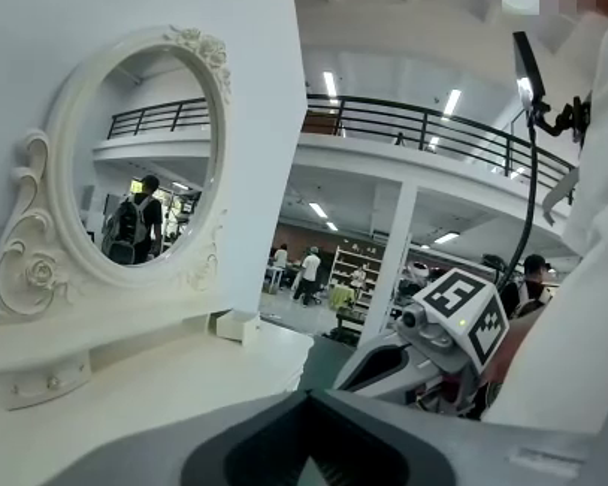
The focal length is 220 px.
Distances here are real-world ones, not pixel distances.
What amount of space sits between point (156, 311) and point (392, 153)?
3.409 m

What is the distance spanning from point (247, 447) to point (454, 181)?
3.760m

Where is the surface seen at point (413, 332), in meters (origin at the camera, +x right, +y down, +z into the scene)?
(0.120, 0.094, 0.218)

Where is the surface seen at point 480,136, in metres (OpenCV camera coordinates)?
(2.869, -1.866, 3.130)

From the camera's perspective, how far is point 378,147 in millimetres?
3158

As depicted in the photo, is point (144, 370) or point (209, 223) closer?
point (144, 370)

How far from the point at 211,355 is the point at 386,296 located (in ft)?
9.338

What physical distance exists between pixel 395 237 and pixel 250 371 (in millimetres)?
2897

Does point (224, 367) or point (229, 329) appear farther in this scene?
point (229, 329)

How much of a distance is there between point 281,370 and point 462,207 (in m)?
3.762

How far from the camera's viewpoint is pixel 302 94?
52.73 inches

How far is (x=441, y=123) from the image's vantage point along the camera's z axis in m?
3.294

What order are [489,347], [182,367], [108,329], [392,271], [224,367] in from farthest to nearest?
1. [392,271]
2. [224,367]
3. [182,367]
4. [108,329]
5. [489,347]

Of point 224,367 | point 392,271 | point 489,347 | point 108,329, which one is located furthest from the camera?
point 392,271

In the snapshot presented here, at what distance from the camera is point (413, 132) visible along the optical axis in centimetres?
341.5

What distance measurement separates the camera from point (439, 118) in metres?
3.281

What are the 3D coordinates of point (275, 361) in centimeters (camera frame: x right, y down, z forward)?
(-8.5, 35.1, 60.8)

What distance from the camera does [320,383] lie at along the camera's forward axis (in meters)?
1.808

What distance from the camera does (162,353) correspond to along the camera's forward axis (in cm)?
46.4

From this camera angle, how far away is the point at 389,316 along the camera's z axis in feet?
9.912

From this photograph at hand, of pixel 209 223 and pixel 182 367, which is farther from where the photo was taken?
pixel 209 223

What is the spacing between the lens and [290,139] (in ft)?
4.406

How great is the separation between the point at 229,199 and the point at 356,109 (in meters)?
3.566
